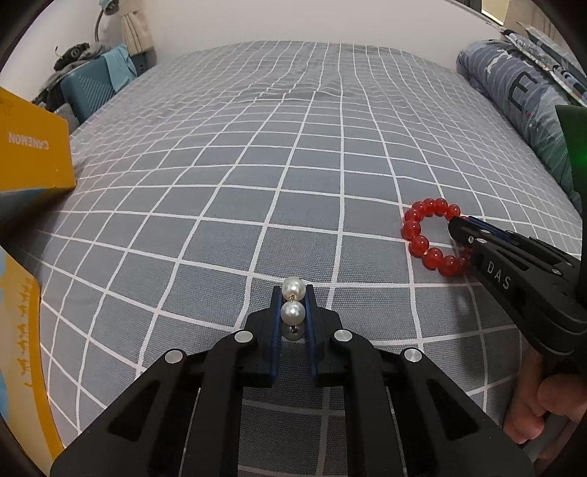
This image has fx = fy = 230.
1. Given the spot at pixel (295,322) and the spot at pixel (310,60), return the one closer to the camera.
the spot at pixel (295,322)
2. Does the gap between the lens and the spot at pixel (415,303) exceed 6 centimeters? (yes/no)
yes
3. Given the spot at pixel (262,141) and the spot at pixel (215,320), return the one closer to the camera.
the spot at pixel (215,320)
